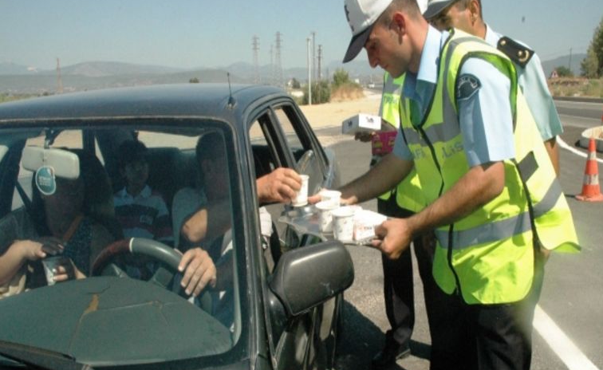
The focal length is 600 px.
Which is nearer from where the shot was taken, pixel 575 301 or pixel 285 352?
pixel 285 352

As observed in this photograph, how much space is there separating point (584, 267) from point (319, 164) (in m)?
3.13

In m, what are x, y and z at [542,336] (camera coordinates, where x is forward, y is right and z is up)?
(4.20, 1.69, -1.06)

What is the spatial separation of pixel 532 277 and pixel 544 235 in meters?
0.16

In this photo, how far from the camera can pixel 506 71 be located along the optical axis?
2.08 meters

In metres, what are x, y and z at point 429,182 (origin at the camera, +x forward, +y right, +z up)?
(2.43, 0.52, 0.01)

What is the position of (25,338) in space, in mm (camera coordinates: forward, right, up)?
(1738, -800, -445)

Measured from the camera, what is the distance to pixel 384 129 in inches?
159

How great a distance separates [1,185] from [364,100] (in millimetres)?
52206

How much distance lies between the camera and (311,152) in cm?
388

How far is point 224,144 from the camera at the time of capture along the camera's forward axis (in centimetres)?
209

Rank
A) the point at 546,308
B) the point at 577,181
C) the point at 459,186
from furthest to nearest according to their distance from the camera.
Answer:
the point at 577,181
the point at 546,308
the point at 459,186

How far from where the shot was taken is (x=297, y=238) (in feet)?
9.19

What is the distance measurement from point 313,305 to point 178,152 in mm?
751

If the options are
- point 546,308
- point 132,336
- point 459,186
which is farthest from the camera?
point 546,308

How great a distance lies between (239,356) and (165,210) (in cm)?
67

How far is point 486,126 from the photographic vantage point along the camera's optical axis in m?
1.98

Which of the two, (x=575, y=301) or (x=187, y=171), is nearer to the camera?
(x=187, y=171)

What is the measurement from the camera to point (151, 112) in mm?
2240

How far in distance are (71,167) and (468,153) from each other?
146 cm

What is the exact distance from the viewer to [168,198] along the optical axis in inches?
84.3

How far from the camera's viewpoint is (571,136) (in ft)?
55.3

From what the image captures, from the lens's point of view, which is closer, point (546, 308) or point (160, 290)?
point (160, 290)
